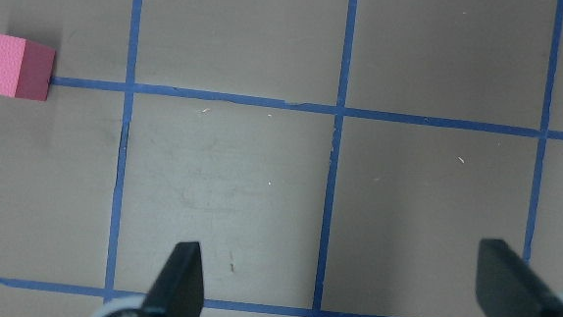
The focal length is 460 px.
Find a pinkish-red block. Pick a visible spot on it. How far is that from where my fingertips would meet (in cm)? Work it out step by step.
Where the fingertips would meet: pixel (339, 249), depth: about 15.9 cm
Pinkish-red block: pixel (19, 65), depth: about 45.5 cm
Ahead = object depth - fingertip depth = 45.5 - 15.9 = 29.6 cm
Right of the fingertips: about -29.7 cm
Down from the fingertips: about -11.1 cm
Distance = sqrt(ahead^2 + right^2 + down^2) = sqrt(29.6^2 + (-29.7)^2 + (-11.1)^2) = 43.4 cm
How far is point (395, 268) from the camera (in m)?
0.53
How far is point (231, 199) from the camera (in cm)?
52.5
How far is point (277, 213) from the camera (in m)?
0.53
